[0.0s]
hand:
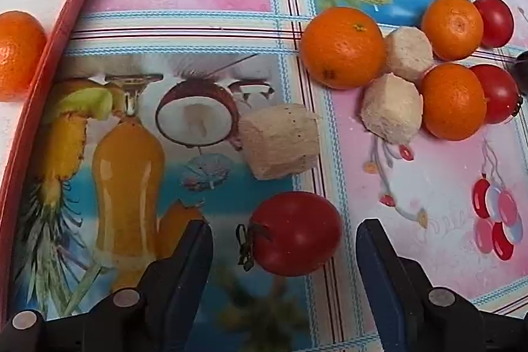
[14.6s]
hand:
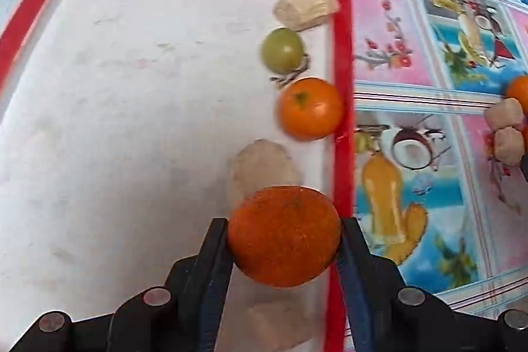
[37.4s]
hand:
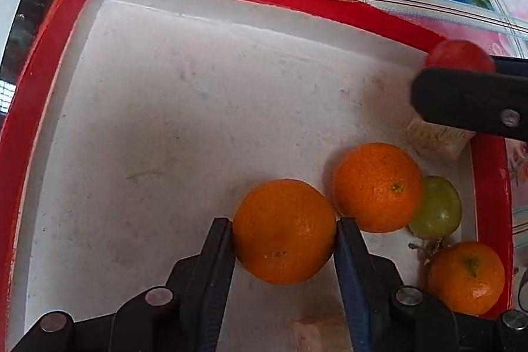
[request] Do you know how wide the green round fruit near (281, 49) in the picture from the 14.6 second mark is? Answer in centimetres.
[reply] 2.8 cm
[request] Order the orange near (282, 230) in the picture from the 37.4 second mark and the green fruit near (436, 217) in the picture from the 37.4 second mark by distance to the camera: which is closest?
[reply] the orange
